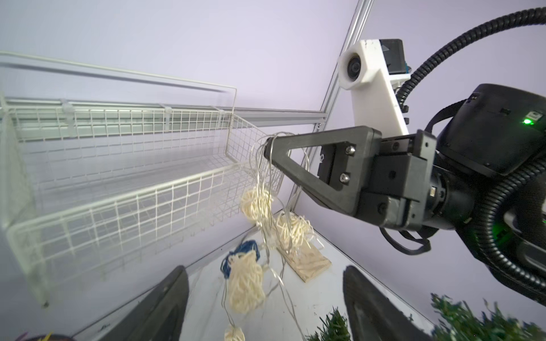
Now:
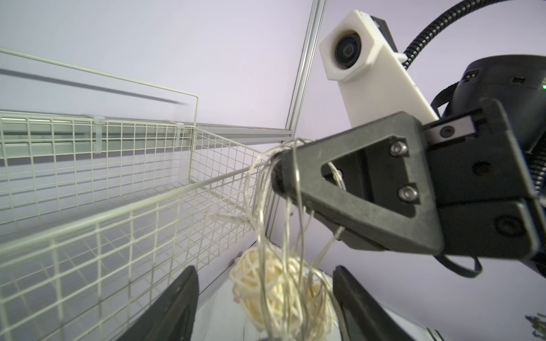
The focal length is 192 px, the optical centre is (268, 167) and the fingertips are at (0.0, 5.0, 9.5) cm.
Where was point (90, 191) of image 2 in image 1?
[161, 155]
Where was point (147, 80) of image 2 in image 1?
[199, 80]
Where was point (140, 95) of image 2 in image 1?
[194, 87]
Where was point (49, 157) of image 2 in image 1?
[140, 133]
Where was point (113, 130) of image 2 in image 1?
[176, 116]
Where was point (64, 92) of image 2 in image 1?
[145, 87]
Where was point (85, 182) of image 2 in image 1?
[158, 149]
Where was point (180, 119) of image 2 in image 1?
[222, 104]
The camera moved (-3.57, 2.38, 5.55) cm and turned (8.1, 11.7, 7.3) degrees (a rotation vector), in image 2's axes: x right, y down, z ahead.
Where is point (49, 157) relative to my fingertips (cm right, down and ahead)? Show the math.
Same point in image 1: (140, 133)
Lens distortion: small
With the camera's turn undone = (140, 133) rotated by (-8.1, -11.7, -7.3) degrees = (73, 179)
Disparity in x = 73 - 49 = 24 px
Pixels from centre = 73 - 268 = -195 px
Depth = (focal length * move right - pixels from centre * move ahead) / disparity = (192 * (-3.57) - (-195) * 5.55) / 24 = (-685.44 - (-1082.25)) / 24 = 396.81 / 24 = 16.5 cm
Right of the camera ≈ -19.0 cm
Down from the camera ≈ -0.8 cm
Offset = (right, down, depth) - fingertips = (-19.0, -0.8, 16.5) - (0.0, 5.0, 9.5) = (-19.0, -5.8, 7.0) cm
Would closing now pinch that exact spot? no
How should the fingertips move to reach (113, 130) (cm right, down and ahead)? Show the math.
Same point in image 1: (176, 116)
Lens distortion: small, but non-square pixels can throw off triangulation
Estimated depth ≈ 19.0 cm
Right of the camera ≈ -15.5 cm
Down from the camera ≈ -3.4 cm
Offset = (right, down, depth) - fingertips = (-15.5, -3.4, 19.0) - (0.0, 5.0, 9.5) = (-15.5, -8.4, 9.5) cm
Would closing now pinch that exact spot? no
